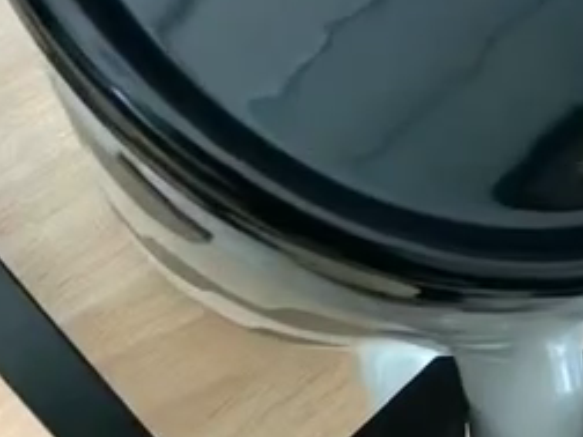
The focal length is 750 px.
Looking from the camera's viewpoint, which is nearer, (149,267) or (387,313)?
(387,313)

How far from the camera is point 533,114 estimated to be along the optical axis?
0.296 feet

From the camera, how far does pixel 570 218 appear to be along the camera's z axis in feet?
0.27

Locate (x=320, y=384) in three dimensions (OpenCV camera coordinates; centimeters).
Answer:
(0.7, 3.8, 17.0)

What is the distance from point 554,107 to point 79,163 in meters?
0.11

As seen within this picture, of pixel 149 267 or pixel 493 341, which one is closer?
pixel 493 341

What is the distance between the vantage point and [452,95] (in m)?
0.09

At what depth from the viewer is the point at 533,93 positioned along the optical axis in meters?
0.09

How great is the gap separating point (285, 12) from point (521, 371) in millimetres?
52

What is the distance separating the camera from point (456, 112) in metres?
0.09

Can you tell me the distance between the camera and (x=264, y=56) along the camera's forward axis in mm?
94

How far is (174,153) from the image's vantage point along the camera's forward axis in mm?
83

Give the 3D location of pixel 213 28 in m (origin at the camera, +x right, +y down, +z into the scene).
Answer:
(-0.009, -0.022, 0.093)

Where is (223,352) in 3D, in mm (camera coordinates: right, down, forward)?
(-14, 29, 167)

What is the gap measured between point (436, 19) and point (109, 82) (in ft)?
0.13

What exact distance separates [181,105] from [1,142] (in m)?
0.10

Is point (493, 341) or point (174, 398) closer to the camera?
point (493, 341)

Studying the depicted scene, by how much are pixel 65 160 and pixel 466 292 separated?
110 millimetres

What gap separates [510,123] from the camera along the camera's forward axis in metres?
0.09

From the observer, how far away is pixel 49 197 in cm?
16.6
